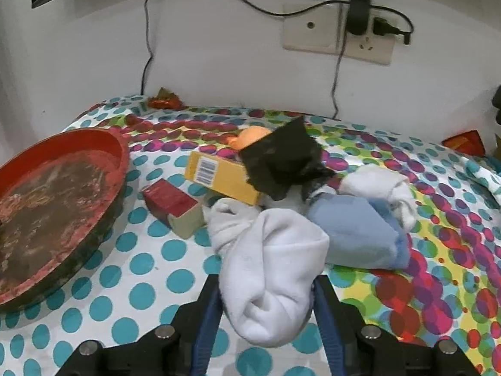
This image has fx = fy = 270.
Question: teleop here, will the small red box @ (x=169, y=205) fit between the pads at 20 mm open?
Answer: no

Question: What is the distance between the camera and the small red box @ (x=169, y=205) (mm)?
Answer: 230 mm

